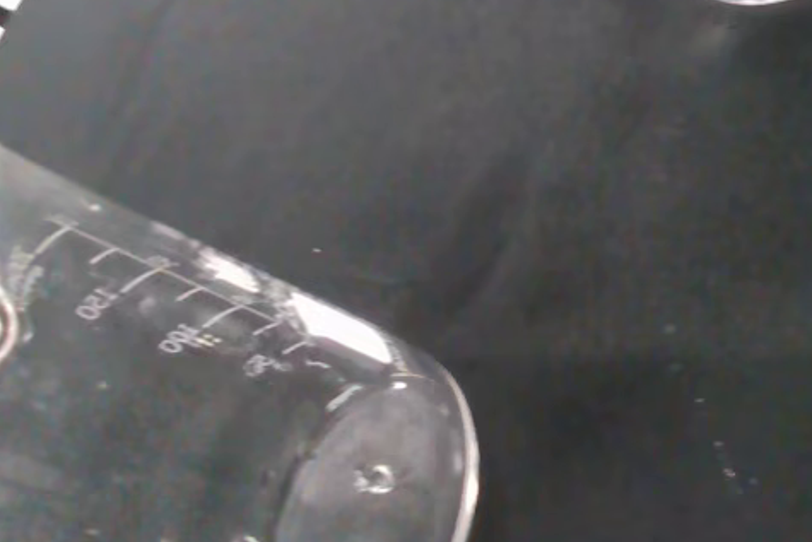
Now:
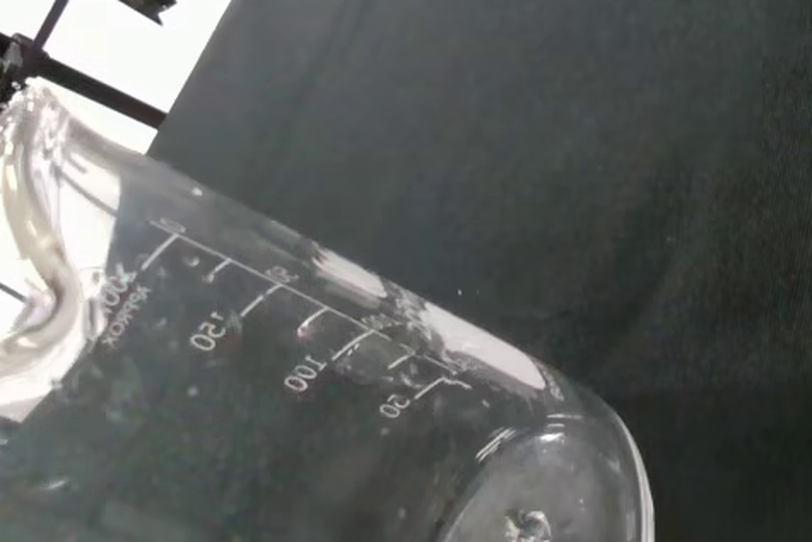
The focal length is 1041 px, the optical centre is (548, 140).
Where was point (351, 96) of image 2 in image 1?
[207, 39]
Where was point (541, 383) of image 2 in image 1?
[386, 354]
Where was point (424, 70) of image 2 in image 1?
[284, 26]
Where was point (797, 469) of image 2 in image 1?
[588, 431]
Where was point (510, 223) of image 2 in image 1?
[362, 192]
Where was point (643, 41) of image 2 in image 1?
[491, 36]
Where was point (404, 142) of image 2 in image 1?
[262, 97]
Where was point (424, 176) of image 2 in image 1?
[282, 134]
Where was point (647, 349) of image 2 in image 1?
[477, 322]
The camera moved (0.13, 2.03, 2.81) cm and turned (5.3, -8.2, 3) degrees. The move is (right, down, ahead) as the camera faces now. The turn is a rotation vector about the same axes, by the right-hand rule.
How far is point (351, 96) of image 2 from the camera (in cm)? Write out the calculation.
In image 1: (207, 39)
Lens distortion: small
Without the rotation = (207, 39) rotated by (-5.3, 8.2, -3) degrees = (365, 151)
Shift in y = 151 − 96 = 55 px
Pixels from centre = 151 − 140 = 11 px
Depth = (focal length × move down − pixels from centre × move ahead) / shift = (1041 × 2.03 − 11 × 2.81) / 55 = (2113.23 − 30.91) / 55 = 2082.32 / 55 = 37.9 cm
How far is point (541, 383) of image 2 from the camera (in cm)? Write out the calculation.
In image 1: (386, 354)
Lens distortion: small
Without the rotation = (386, 354) rotated by (-5.3, 8.2, -3) degrees = (548, 458)
Shift in y = 458 − 383 = 75 px
Pixels from centre = 458 − 140 = 318 px
Depth = (focal length × move down − pixels from centre × move ahead) / shift = (1041 × 2.03 − 318 × 2.81) / 75 = (2113.23 − 893.58) / 75 = 1219.65 / 75 = 16.3 cm
